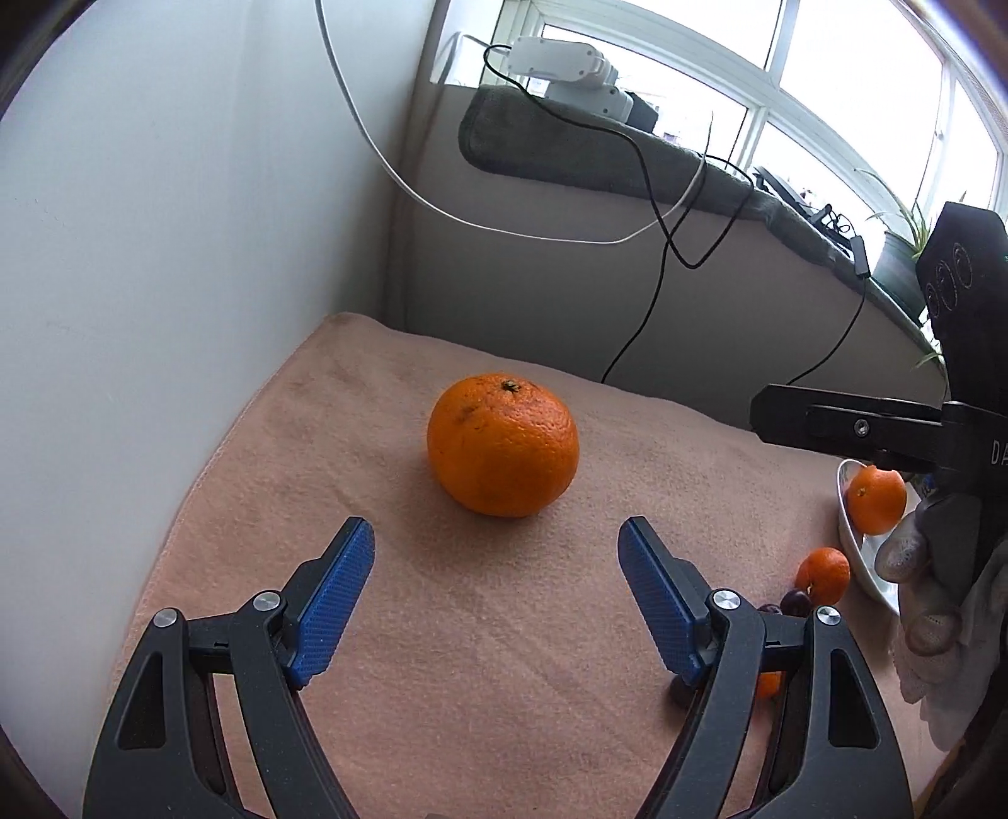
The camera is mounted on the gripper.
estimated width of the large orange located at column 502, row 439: 7.0 cm
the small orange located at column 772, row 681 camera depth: 12.3 cm
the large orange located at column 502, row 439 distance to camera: 16.0 cm
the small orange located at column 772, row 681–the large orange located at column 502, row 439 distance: 18.8 cm
